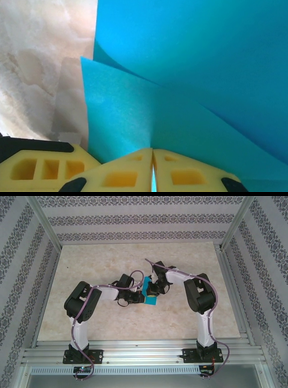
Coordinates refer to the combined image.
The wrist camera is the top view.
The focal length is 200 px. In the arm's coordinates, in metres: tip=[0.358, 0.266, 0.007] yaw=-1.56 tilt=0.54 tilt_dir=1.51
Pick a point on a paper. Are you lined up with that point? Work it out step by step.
Paper: pixel (203, 46)
Going straight down, the gripper lands at: (155, 156)
Error right in the image ≈ 0.019 m
Error up in the image ≈ 0.056 m
Image right, in the arm's axes = (cos(yaw), sin(yaw)) = (cos(-1.56), sin(-1.56)) = (0.011, -1.000)
Image up, in the arm's axes = (-sin(yaw), cos(yaw)) = (1.000, 0.011)
Move = error right * image right + error up * image up = 0.019 * (0.011, -1.000) + 0.056 * (1.000, 0.011) = (0.056, -0.018) m
Goal = tip + move = (0.358, 0.266) + (0.056, -0.018) = (0.414, 0.248) m
Length of the move = sqrt(0.056^2 + (-0.018)^2) = 0.059 m
Lined up (within 0.02 m)? 0.059 >= 0.02, so no
